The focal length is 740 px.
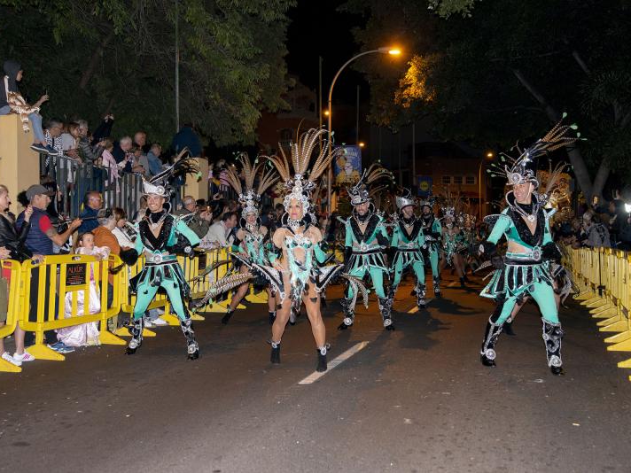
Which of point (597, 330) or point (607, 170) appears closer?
point (597, 330)

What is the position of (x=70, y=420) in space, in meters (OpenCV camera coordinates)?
(-2.12, 1.59, 6.40)

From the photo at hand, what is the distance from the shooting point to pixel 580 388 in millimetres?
7661

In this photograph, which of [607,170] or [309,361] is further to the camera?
[607,170]

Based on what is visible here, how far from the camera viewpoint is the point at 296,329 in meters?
12.2

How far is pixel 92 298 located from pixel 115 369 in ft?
6.73

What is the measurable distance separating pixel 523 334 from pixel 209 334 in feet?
16.1

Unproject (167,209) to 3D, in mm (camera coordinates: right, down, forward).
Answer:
(-1949, -355, 9707)

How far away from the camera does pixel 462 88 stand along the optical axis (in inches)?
1106

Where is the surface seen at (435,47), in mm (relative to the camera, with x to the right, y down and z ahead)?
(4801, -7567, 29728)

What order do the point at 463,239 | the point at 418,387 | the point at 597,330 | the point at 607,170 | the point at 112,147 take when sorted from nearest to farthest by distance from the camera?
the point at 418,387 → the point at 597,330 → the point at 112,147 → the point at 463,239 → the point at 607,170

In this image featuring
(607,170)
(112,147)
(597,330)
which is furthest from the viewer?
(607,170)

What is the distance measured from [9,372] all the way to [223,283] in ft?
9.34

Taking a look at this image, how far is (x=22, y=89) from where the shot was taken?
2225 cm

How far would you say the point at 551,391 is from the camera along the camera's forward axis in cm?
748

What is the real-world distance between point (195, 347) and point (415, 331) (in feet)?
12.9

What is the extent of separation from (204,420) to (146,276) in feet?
11.2

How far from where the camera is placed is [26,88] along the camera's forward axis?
22.3m

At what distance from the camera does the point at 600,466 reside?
5185 mm

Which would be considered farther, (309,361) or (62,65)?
(62,65)

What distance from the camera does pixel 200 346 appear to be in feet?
34.3

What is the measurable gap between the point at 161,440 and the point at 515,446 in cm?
271

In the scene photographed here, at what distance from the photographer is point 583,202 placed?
91.1 feet
